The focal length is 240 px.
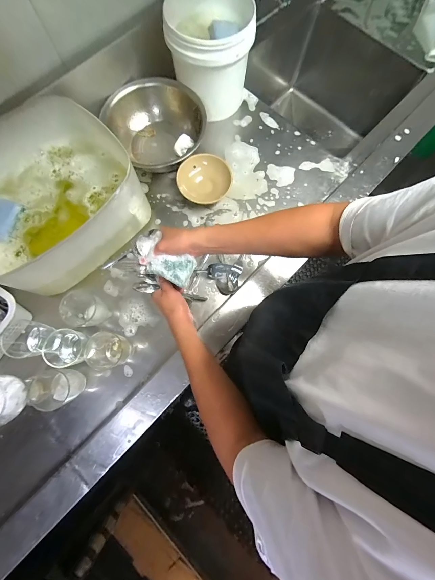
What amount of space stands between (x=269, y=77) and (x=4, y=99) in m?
1.074

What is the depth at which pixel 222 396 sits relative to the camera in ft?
1.259

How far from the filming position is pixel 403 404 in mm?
170

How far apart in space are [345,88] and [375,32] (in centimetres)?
15.8

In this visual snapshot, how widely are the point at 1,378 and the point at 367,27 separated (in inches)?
58.40

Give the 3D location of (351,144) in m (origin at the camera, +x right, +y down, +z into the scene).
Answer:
(0.604, -0.655, 1.079)

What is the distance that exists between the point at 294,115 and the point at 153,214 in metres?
0.926

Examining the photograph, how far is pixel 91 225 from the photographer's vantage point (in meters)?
0.463

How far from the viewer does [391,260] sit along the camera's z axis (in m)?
0.248

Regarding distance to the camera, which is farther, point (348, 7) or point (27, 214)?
point (348, 7)

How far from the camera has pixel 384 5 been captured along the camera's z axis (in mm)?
870

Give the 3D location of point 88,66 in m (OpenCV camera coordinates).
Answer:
(-0.355, -0.616, 0.660)

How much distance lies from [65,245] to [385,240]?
520 millimetres

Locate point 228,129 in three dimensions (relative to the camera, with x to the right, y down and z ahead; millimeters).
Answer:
(34, -481, 720)

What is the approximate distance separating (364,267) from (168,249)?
0.341 m

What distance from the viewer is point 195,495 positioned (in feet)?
4.076

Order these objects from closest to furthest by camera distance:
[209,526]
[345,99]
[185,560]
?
[185,560] → [345,99] → [209,526]

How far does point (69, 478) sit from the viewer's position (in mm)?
496

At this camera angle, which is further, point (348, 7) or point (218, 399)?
point (348, 7)

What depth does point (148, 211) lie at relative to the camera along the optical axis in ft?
2.048

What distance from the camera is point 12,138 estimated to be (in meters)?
0.579

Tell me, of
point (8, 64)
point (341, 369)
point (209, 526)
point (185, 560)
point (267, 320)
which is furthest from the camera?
point (209, 526)
